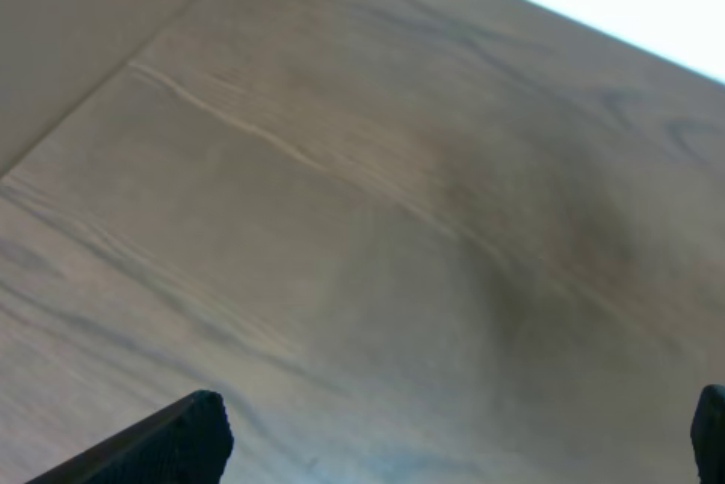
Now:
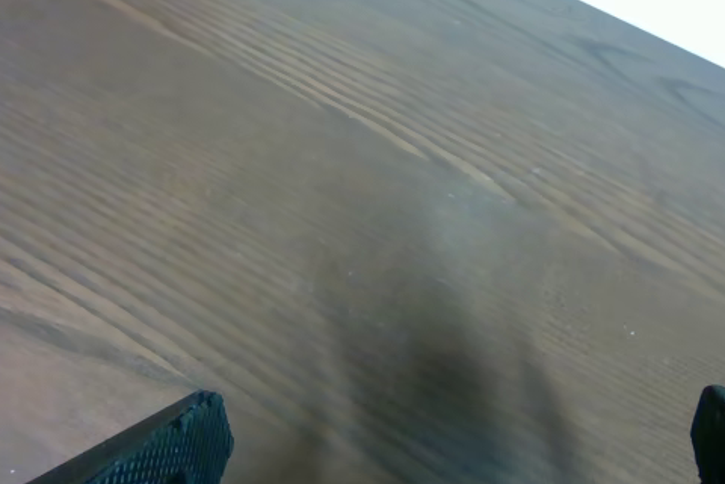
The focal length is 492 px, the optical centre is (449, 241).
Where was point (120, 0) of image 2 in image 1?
[273, 136]
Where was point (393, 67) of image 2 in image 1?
[442, 159]
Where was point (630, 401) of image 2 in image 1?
[561, 401]
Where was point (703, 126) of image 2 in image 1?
[692, 172]
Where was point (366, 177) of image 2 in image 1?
[420, 258]
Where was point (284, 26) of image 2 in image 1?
[370, 134]
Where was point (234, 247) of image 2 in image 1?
[351, 313]
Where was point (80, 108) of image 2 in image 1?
[268, 228]
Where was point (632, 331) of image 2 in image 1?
[574, 358]
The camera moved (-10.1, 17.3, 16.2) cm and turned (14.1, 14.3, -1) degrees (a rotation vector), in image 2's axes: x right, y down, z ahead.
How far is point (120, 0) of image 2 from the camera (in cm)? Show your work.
In image 1: (273, 136)
Lens distortion: small
Corrected for the turn = (273, 136) rotated by (-14.1, -14.3, 1) degrees = (125, 249)
Shift in y = 249 − 0 = 249 px
Pixels from centre = 249 − 241 = 8 px
Depth = (focal length × move down − pixels from centre × move ahead) / shift = (492 × 17.3 − 8 × 16.2) / 249 = (8511.6 − 129.6) / 249 = 8382 / 249 = 33.7 cm
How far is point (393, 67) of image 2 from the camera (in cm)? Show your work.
In image 1: (442, 159)
Lens distortion: small
Corrected for the turn = (442, 159) rotated by (-14.1, -14.3, 1) degrees = (317, 280)
Shift in y = 280 − 67 = 213 px
Pixels from centre = 280 − 241 = 39 px
Depth = (focal length × move down − pixels from centre × move ahead) / shift = (492 × 17.3 − 39 × 16.2) / 213 = (8511.6 − 631.8) / 213 = 7879.8 / 213 = 37.0 cm
